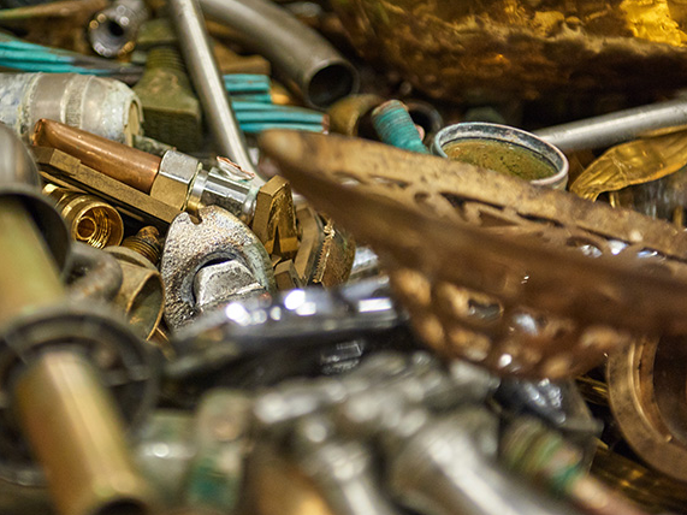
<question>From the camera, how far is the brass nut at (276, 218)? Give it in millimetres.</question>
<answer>486</answer>
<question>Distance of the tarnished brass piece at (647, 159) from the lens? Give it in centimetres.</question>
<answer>53.5</answer>
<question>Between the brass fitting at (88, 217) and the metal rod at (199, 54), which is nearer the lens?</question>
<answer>brass fitting</answer>
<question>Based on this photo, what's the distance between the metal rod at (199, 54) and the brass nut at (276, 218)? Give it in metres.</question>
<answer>0.119</answer>
